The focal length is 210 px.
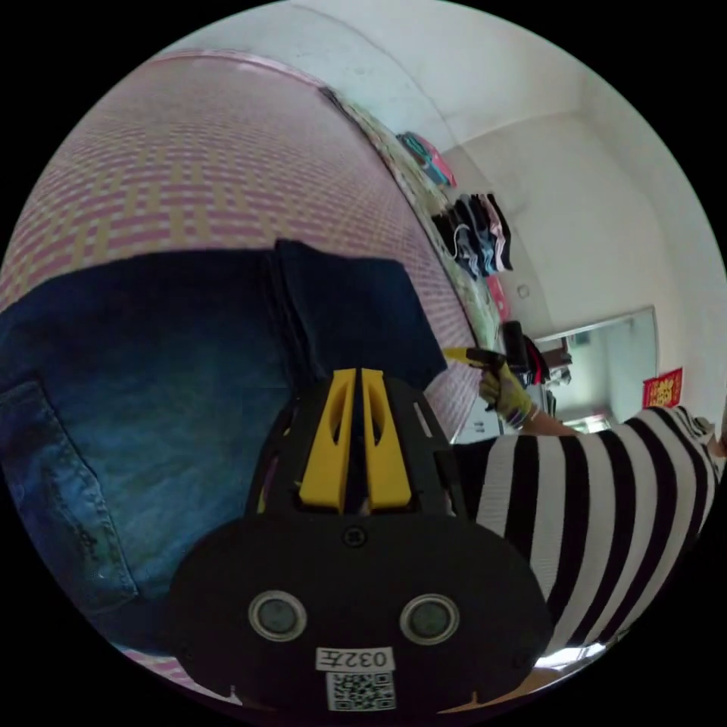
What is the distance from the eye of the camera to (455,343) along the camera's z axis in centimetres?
53.3

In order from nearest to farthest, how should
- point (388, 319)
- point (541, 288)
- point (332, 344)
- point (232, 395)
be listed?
1. point (232, 395)
2. point (332, 344)
3. point (388, 319)
4. point (541, 288)

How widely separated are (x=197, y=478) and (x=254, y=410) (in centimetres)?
6.5

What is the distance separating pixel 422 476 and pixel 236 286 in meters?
0.18

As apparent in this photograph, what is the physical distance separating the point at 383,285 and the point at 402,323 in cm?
6.4

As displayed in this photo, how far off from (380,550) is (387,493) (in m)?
0.02

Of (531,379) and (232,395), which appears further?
(531,379)

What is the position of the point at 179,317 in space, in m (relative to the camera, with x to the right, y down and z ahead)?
(-0.138, -0.039, 0.118)

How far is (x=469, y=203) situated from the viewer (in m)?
0.58

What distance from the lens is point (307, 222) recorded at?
0.771ft

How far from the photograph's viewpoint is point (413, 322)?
13.63 inches

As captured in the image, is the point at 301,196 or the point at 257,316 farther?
the point at 301,196

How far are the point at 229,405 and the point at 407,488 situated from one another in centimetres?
12.8

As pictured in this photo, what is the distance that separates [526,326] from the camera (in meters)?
1.56

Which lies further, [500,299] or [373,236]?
[500,299]

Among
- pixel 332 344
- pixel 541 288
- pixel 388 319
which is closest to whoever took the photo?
pixel 332 344

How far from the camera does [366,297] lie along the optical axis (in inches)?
10.56

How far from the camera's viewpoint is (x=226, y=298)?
139mm

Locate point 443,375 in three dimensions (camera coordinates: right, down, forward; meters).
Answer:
(0.153, 0.009, 0.413)

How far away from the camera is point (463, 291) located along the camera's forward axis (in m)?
0.67

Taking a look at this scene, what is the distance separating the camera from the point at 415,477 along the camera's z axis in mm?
67

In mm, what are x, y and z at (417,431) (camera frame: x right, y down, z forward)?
(21, 25, 84)

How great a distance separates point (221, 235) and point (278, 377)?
0.15 metres
